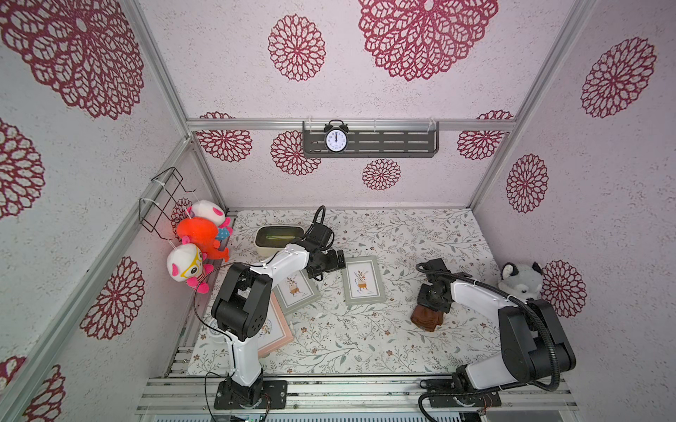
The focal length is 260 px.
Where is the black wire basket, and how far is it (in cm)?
(155, 210), 76.5 cm
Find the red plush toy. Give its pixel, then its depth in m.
(197, 231), 0.897 m
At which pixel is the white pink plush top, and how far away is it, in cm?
(210, 210), 96.1 cm
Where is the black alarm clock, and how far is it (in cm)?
(336, 132), 90.6 cm
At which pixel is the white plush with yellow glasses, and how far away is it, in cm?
(185, 261), 81.8 cm
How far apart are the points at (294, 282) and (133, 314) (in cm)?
48.4
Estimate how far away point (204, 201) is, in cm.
97.0
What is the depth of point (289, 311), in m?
0.90
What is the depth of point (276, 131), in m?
0.99
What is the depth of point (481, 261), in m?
1.06
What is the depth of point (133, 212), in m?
0.71
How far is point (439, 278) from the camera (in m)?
0.71
